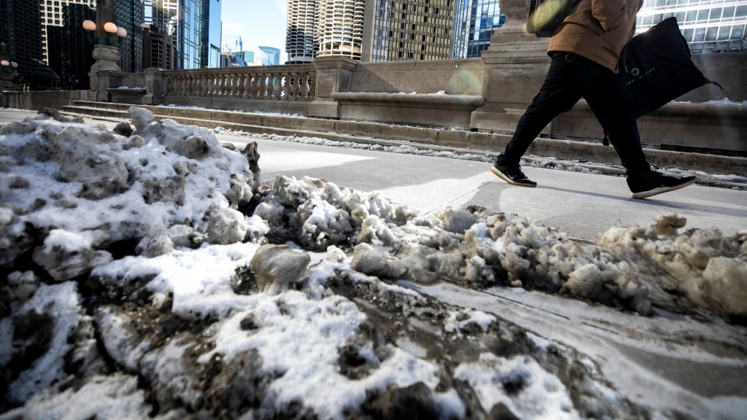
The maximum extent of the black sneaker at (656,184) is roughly 0.28 m.
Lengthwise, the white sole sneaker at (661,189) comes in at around 0.28 m.
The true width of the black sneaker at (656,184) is 0.10 m.
